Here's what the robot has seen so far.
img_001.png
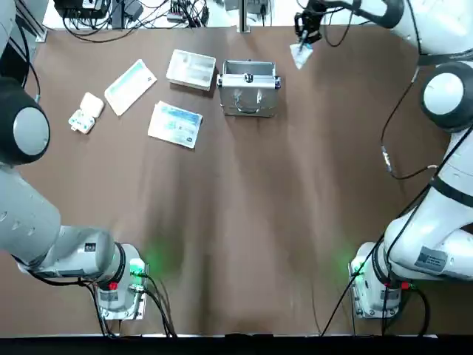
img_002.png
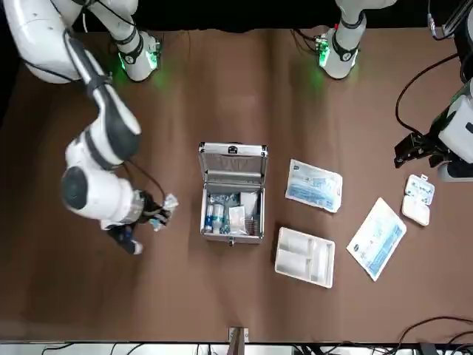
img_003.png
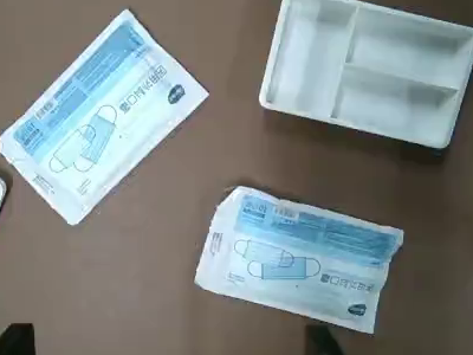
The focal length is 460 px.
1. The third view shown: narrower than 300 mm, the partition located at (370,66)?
yes
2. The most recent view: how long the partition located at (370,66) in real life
237 mm
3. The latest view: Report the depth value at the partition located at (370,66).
570 mm
